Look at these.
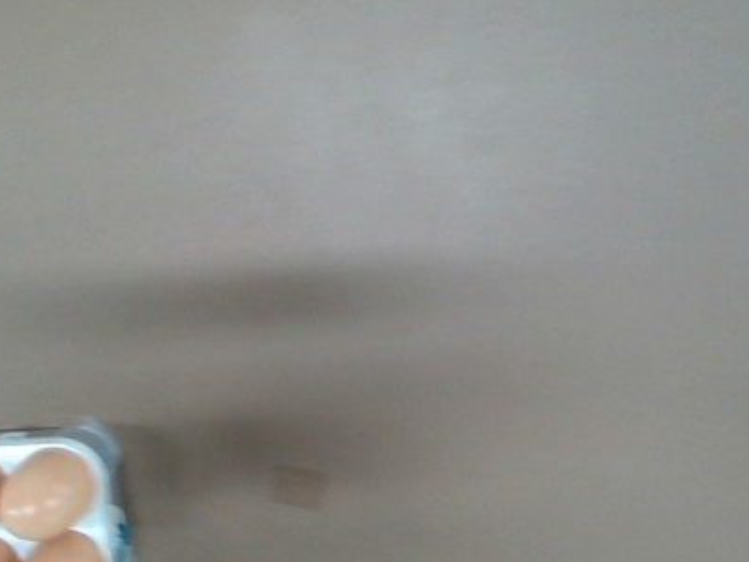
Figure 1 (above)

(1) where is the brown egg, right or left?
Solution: left
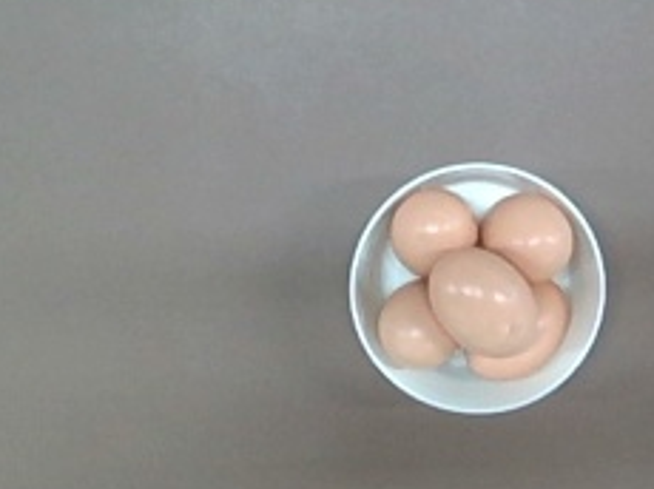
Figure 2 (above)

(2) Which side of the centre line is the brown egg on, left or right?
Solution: right
